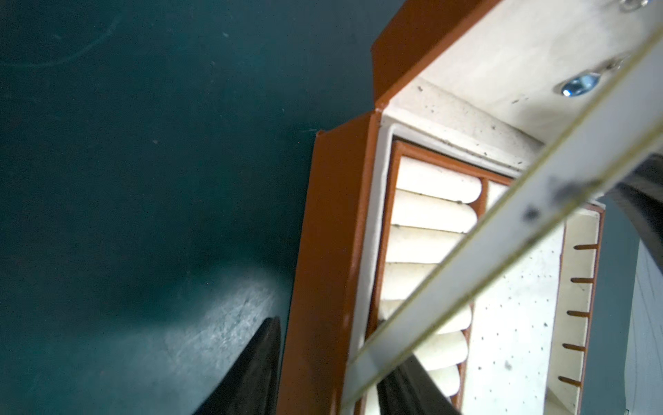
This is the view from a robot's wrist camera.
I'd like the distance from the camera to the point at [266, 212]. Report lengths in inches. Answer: Approx. 5.1 in
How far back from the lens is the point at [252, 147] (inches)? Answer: Approx. 4.9 in
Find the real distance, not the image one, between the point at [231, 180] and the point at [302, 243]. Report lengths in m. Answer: Approx. 0.049 m
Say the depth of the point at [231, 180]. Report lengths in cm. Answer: Approx. 12.0 cm
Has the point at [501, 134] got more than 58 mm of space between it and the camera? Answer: Yes
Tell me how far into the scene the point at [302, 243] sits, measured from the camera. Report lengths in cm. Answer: Approx. 13.2 cm
